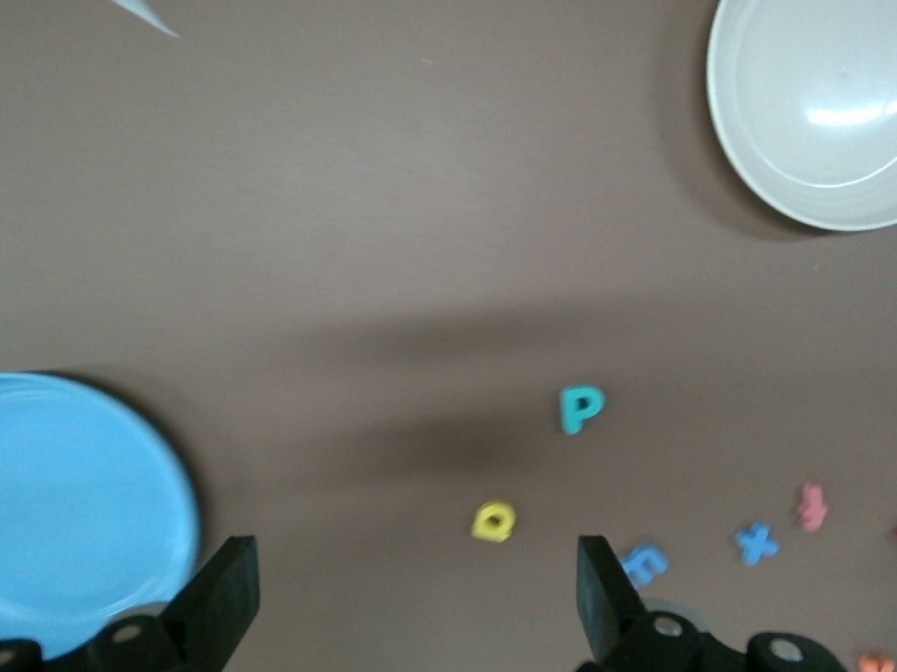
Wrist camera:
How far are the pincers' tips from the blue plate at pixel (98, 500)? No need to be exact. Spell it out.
two hundred ninety-three millimetres
